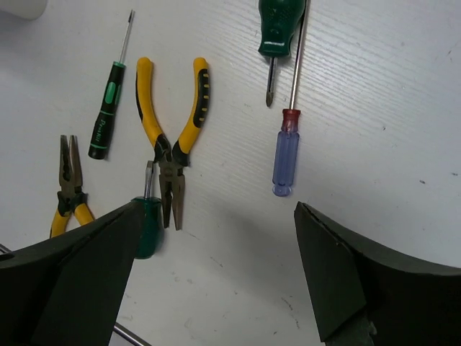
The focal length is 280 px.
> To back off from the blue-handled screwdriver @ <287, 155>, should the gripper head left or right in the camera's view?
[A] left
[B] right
[A] left
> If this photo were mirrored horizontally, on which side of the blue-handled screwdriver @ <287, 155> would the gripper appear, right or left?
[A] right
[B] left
[A] right
